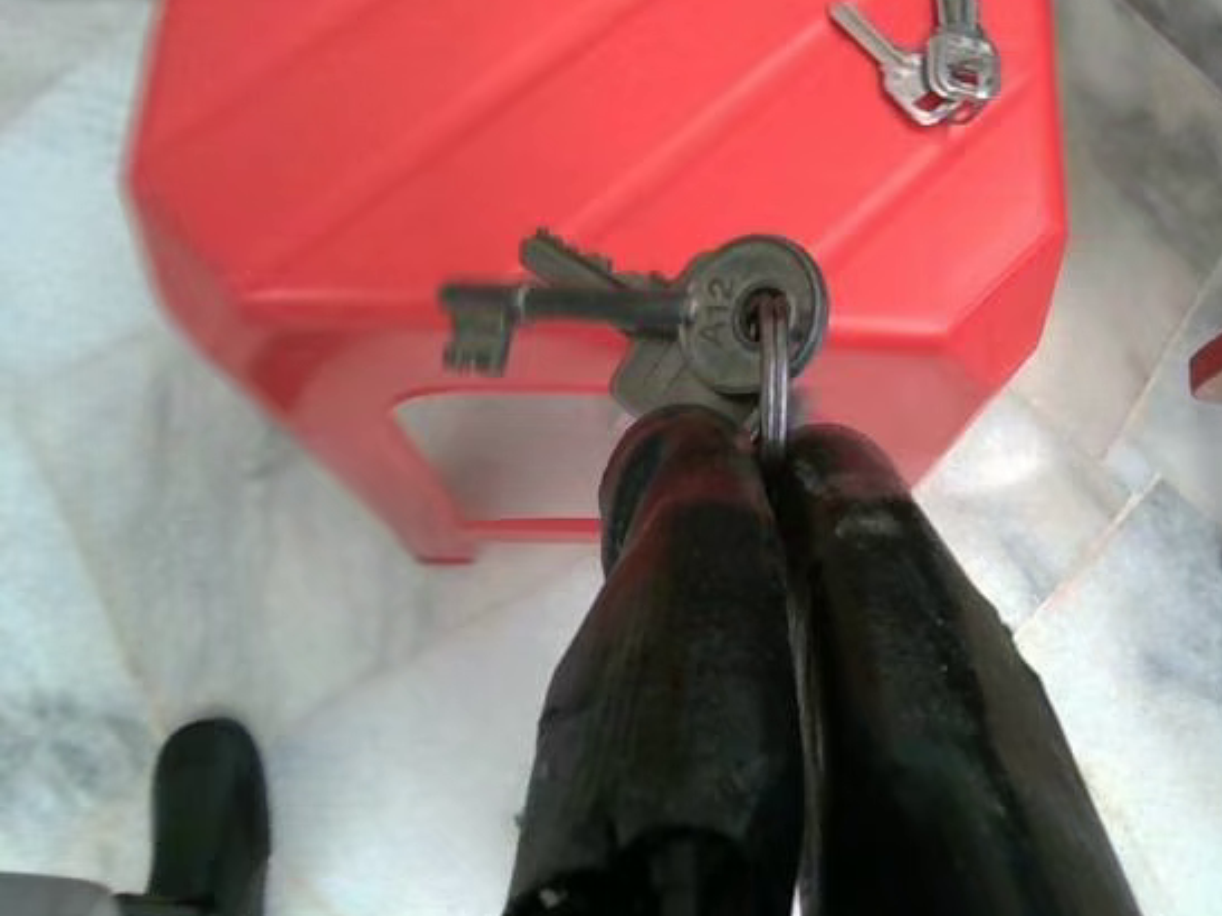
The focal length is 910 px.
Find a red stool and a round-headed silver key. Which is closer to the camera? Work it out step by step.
Red stool: at (405, 77), depth ≈ 26.4 cm
Round-headed silver key: at (727, 280), depth ≈ 10.7 cm
Depths: 10.7 < 26.4
Closer: round-headed silver key
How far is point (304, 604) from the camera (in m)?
0.655
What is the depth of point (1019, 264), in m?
0.261
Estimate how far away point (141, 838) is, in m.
0.614
